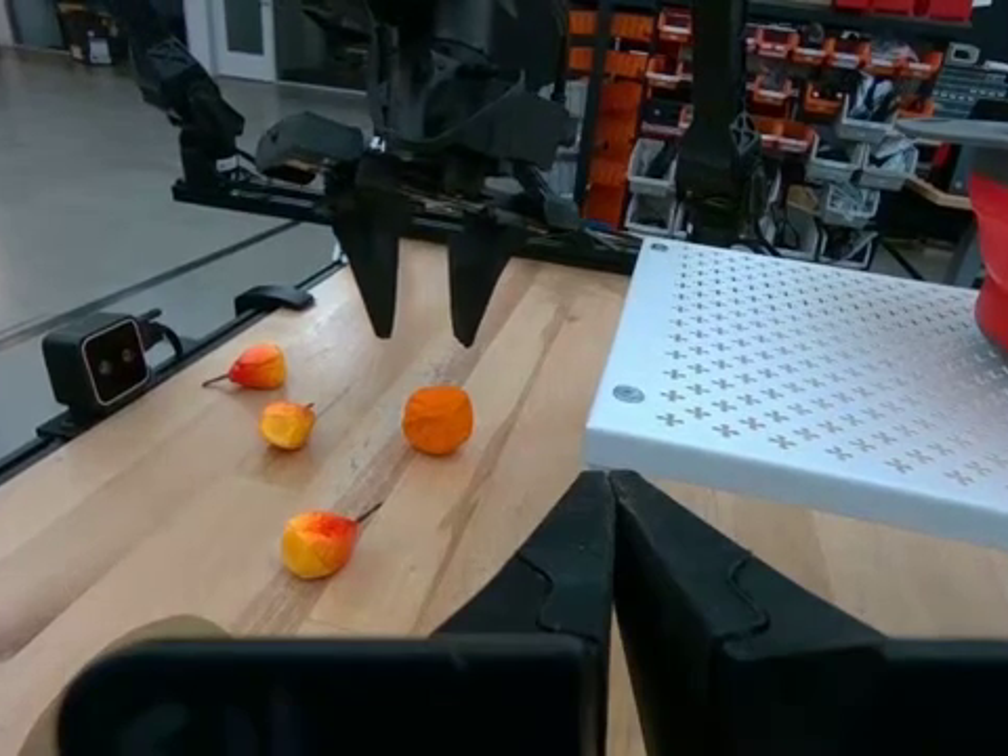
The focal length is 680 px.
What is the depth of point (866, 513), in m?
0.181
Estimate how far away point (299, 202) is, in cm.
82.5
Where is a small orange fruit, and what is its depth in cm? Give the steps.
Position in the image: (318, 534)
Endpoints: (282, 546), (353, 546)
Size in pixels = 353 - 282 = 71 px
Physical size ≈ 3.1 cm
Depth = focal length × physical size / size in pixels = 680 × 3.1 / 71 = 29.7 cm
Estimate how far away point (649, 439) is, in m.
0.186
